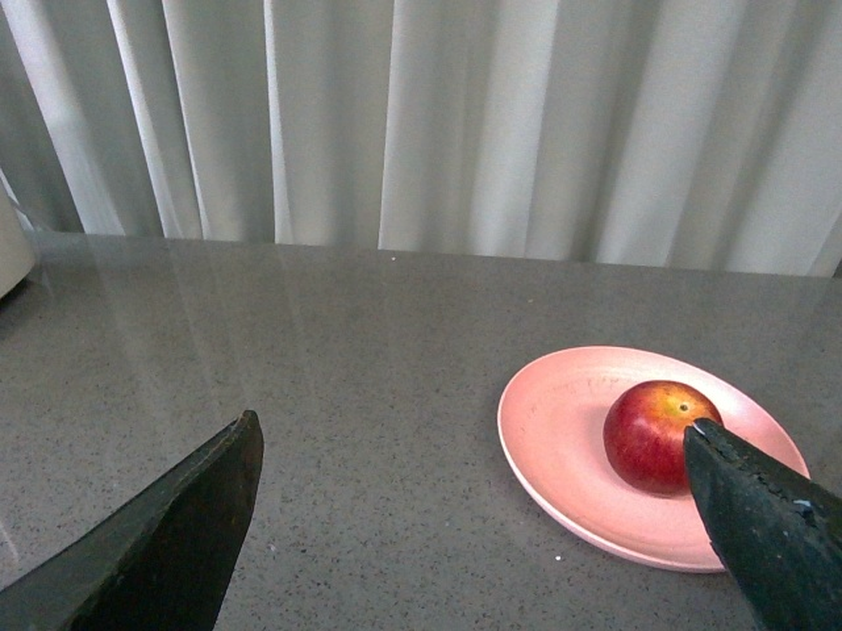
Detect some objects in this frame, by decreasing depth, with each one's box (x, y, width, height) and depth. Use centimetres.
white curtain: [0, 0, 842, 276], 62.0 cm
pink plate: [499, 347, 309, 225], 45.5 cm
red apple: [603, 380, 119, 116], 35.8 cm

